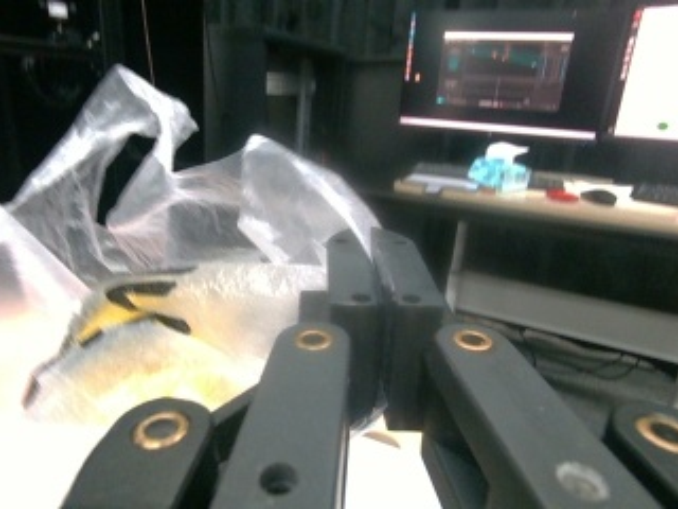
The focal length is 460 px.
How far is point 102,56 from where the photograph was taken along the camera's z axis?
131.4 cm

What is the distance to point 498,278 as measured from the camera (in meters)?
1.617

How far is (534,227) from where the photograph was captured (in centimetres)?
100.7

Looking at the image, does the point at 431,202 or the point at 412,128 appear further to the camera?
the point at 412,128

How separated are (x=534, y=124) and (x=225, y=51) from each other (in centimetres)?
99.9

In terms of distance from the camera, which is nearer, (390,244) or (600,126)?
(390,244)

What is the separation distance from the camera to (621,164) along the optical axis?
4.868 ft

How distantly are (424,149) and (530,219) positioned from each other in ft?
2.936

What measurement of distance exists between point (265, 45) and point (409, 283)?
1.658 m

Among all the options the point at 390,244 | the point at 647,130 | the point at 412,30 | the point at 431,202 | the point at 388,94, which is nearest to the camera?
the point at 390,244

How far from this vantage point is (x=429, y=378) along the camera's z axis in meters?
0.077

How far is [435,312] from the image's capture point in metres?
0.077

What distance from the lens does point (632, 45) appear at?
48.65 inches

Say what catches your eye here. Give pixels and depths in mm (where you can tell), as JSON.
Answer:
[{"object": "bag", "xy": [145, 287]}, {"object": "desk", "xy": [623, 217], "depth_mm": 1006}]

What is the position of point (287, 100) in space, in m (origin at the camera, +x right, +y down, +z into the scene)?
(-0.219, -0.648, 1.936)

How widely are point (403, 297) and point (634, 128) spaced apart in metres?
1.491

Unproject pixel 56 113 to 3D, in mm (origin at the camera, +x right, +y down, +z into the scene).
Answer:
(-815, -407, 1304)

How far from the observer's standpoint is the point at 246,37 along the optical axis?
1497 millimetres
